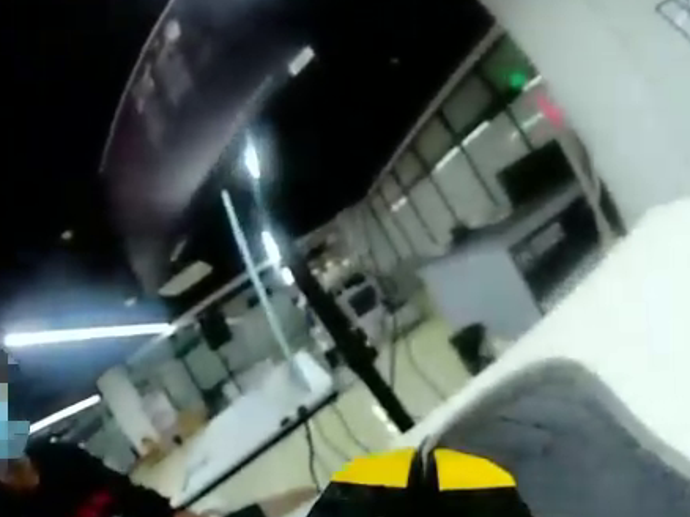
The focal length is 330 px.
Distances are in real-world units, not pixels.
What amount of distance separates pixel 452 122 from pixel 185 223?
156.21 inches

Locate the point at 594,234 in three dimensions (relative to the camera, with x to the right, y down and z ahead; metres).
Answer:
(1.754, -0.229, 1.901)

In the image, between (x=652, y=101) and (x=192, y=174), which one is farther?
(x=652, y=101)

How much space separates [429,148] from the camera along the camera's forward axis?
430.5 centimetres

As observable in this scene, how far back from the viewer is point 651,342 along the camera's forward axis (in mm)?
227

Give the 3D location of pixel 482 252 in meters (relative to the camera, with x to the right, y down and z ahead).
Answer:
(0.850, -0.045, 1.952)

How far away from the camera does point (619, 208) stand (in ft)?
5.82

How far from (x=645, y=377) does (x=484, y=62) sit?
3.77 meters

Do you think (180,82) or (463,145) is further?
(463,145)

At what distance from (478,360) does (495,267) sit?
2.084ft

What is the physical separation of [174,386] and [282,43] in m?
5.11

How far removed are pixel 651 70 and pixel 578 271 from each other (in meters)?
1.54

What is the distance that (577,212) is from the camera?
191.0 cm

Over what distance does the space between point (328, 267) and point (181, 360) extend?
8.497 feet

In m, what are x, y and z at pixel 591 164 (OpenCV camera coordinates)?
(1.684, -0.734, 1.829)

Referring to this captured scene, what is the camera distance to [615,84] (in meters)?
1.43

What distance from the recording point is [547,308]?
178.3 centimetres

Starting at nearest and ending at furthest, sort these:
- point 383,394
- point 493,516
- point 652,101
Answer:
point 493,516 < point 383,394 < point 652,101

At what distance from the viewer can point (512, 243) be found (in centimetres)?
180.8

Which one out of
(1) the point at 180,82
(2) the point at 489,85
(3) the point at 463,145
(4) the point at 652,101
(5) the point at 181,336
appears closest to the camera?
(1) the point at 180,82

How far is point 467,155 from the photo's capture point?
3.82 metres

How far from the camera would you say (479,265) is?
201.6 centimetres

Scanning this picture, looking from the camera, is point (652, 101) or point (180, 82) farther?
point (652, 101)
